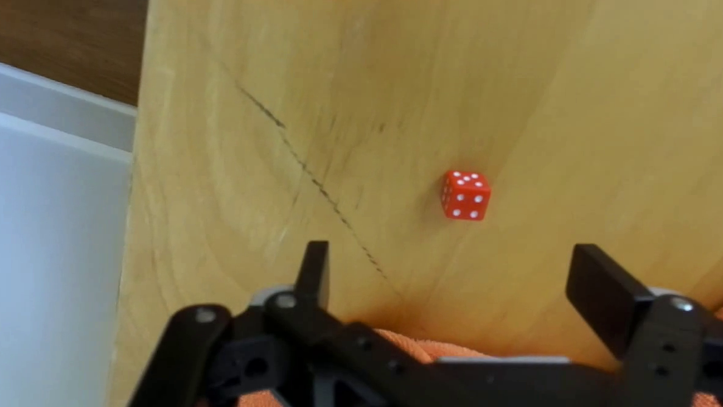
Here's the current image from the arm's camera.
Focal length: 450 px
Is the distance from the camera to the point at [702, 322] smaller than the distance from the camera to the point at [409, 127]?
Yes
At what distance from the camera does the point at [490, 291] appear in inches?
8.8 inches
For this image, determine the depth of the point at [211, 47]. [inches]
6.4 inches
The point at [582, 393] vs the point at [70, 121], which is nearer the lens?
The point at [582, 393]
